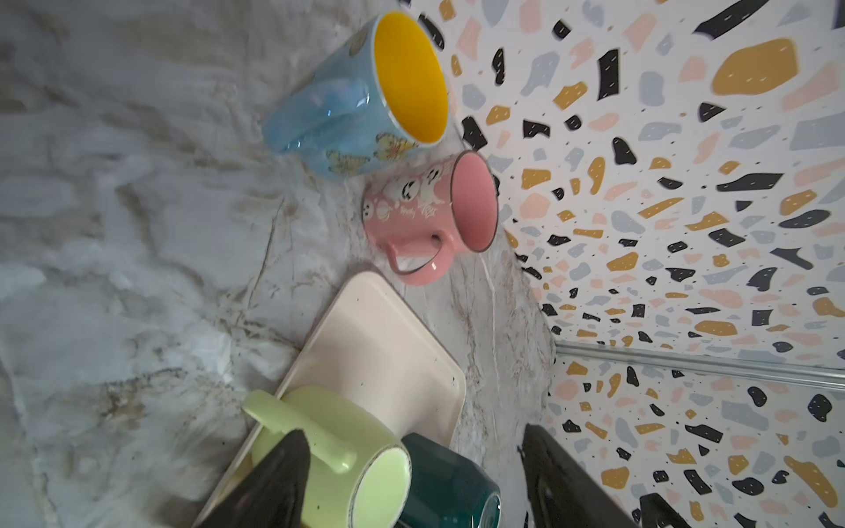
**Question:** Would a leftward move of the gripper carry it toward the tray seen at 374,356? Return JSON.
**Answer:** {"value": true}

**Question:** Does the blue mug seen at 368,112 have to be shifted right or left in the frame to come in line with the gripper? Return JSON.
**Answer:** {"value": "right"}

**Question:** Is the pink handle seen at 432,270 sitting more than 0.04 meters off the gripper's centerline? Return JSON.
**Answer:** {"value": false}

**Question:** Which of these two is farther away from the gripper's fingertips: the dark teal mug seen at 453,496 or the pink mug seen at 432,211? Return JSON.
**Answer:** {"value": "dark teal mug"}

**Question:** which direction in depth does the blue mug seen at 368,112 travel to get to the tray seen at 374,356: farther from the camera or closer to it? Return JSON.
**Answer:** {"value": "farther"}

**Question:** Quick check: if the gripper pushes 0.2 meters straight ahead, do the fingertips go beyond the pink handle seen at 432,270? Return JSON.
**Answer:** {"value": true}

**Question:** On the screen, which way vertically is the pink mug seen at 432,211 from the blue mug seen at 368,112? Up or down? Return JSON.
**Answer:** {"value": "down"}

